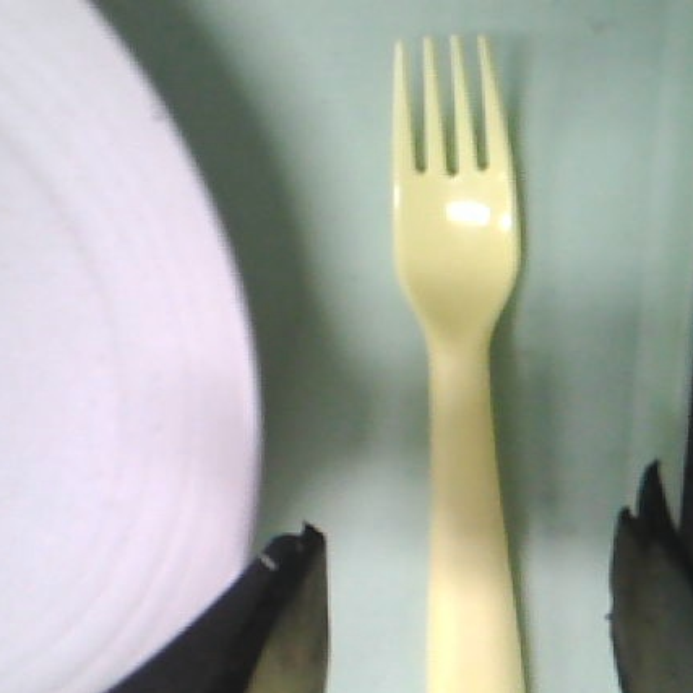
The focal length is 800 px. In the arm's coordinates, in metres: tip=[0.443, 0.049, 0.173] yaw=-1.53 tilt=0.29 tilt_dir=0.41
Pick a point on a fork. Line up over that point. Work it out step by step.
Fork: at (456, 226)
Going straight down, the gripper lands at: (490, 499)
Gap right in the picture ≈ -0.005 m
Gap up in the picture ≈ 0.056 m
Picture right, in the arm's axes = (cos(yaw), sin(yaw)) = (cos(-1.53), sin(-1.53)) = (0.041, -0.999)
Picture up, in the arm's axes = (-sin(yaw), cos(yaw)) = (0.999, 0.041)
Move = gap right × picture right + gap up × picture up = -0.005 × (0.041, -0.999) + 0.056 × (0.999, 0.041) = (0.056, 0.007) m
Goal = tip + move = (0.443, 0.049) + (0.056, 0.007) = (0.499, 0.056) m
Length of the move = √(0.056² + 0.007²) = 0.056 m
Already lined up (within 0.02 m)? 0.056 ≥ 0.02, so no
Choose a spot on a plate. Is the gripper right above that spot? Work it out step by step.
Plate: at (96, 445)
Going straight down, the gripper lands at: (490, 499)
Gap right in the picture ≈ -0.086 m
Gap up in the picture ≈ 0.012 m
Picture right, in the arm's axes = (cos(yaw), sin(yaw)) = (cos(-1.53), sin(-1.53)) = (0.041, -0.999)
Picture up, in the arm's axes = (-sin(yaw), cos(yaw)) = (0.999, 0.041)
Move = gap right × picture right + gap up × picture up = -0.086 × (0.041, -0.999) + 0.012 × (0.999, 0.041) = (0.008, 0.086) m
Goal = tip + move = (0.443, 0.049) + (0.008, 0.086) = (0.451, 0.135) m
Length of the move = √(0.008² + 0.086²) = 0.086 m
Lined up (within 0.02 m)? 0.086 ≥ 0.02, so no
